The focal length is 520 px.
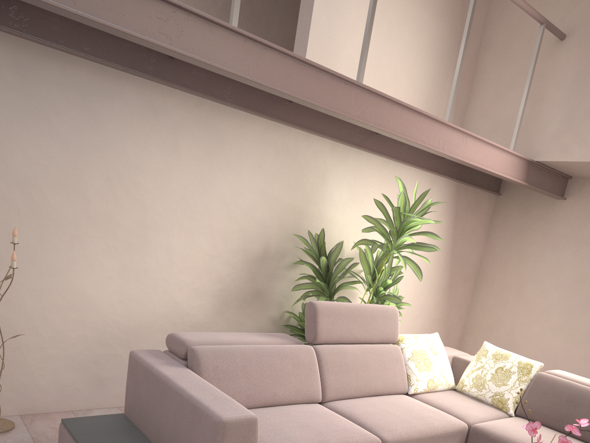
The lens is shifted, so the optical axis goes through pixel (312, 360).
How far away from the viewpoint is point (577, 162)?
419 centimetres

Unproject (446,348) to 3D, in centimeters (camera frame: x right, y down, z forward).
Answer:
(114, -11, 444)

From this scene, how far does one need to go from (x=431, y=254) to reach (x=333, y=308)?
7.24 ft

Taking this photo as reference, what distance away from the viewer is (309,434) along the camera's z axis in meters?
2.57

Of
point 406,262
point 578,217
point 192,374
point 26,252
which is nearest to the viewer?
point 192,374

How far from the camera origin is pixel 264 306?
4015 mm

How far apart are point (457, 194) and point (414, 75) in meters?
1.16

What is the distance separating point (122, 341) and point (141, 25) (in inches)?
71.1

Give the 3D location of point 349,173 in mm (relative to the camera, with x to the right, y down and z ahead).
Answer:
(292, -1487, 4150)

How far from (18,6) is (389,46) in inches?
106

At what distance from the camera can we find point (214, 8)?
16.0ft

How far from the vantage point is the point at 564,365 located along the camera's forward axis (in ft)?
16.2

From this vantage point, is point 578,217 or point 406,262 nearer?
point 406,262

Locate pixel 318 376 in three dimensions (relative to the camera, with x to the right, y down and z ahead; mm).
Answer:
(37, 93, 3090)

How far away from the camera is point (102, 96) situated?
291cm

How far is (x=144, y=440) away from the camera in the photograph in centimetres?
256

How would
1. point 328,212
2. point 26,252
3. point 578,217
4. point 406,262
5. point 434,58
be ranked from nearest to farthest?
point 26,252 → point 406,262 → point 328,212 → point 434,58 → point 578,217

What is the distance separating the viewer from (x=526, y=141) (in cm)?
447

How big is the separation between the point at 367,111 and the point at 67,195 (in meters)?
1.84

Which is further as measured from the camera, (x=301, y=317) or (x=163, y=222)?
(x=301, y=317)

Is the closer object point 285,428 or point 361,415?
point 285,428

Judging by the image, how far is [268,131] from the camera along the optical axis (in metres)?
3.61

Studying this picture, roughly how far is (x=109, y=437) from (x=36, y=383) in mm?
947
